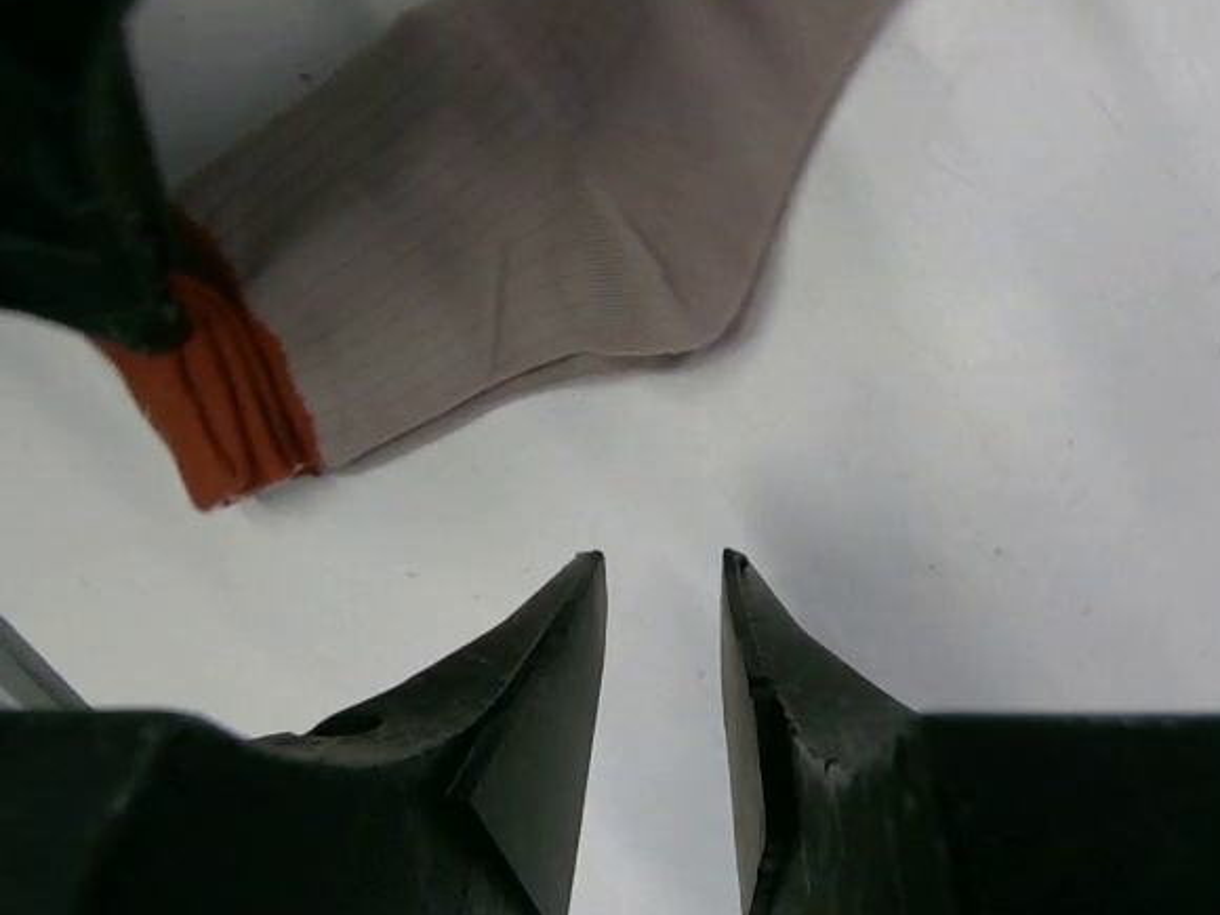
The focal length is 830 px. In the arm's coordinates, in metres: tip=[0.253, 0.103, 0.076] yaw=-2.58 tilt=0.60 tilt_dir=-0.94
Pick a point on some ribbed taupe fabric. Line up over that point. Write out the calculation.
Ribbed taupe fabric: pixel (543, 177)
Spot straight below the gripper: (684, 470)
Offset right in the picture: about -0.032 m
Offset up in the picture: about 0.072 m
Picture right, in the arm's axes = (cos(yaw), sin(yaw)) = (cos(-2.58), sin(-2.58)) = (-0.846, -0.533)
Picture up, in the arm's axes = (-sin(yaw), cos(yaw)) = (0.533, -0.846)
Move = offset right * picture right + offset up * picture up = -0.032 * (-0.846, -0.533) + 0.072 * (0.533, -0.846) = (0.065, -0.044) m
Goal = tip + move = (0.253, 0.103) + (0.065, -0.044) = (0.318, 0.059) m
Length of the move = sqrt(0.065^2 + (-0.044)^2) = 0.078 m
Lined up before the move (within 0.02 m)? 0.078 >= 0.02, so no
